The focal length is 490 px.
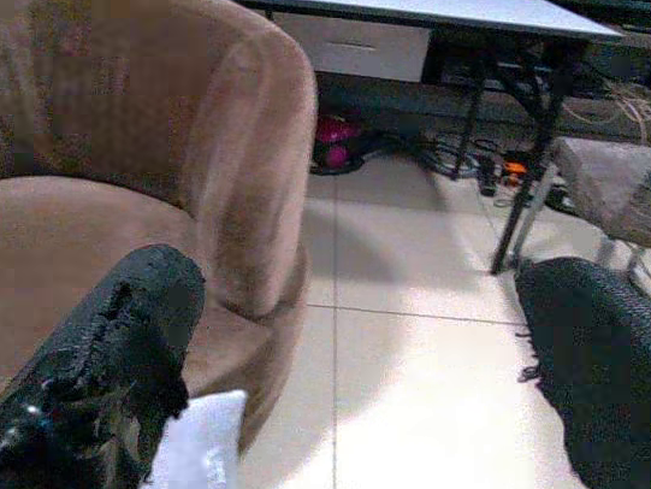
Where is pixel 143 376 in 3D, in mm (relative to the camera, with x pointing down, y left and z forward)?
(19, 26, 71)

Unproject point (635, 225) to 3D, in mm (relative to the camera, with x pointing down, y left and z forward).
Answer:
(-37, -615, 977)

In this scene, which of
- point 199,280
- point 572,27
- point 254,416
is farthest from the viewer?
point 572,27

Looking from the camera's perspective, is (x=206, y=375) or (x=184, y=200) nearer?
(x=206, y=375)

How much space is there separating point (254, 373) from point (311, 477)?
1.033 feet

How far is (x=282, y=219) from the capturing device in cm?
66.8

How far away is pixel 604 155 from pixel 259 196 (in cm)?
98.0

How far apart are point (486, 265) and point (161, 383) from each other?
1.528 meters

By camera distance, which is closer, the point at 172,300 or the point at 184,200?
the point at 172,300

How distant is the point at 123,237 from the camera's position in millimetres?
811

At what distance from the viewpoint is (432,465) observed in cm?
96.7

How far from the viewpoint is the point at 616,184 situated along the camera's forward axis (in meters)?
1.090

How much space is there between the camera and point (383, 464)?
0.958m

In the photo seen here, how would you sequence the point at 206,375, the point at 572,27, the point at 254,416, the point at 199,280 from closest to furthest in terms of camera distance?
the point at 199,280
the point at 206,375
the point at 254,416
the point at 572,27

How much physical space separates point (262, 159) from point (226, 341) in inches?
10.24

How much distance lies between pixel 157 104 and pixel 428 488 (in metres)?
0.864

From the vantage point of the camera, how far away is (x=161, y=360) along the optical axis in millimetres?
76

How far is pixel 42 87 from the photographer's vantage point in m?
0.911

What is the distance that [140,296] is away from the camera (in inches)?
3.02

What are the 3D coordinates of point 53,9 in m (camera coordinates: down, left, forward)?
(-0.443, 0.512, 0.905)

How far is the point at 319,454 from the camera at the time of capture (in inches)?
37.75

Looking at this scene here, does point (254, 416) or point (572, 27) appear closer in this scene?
point (254, 416)

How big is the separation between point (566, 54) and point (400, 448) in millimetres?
931
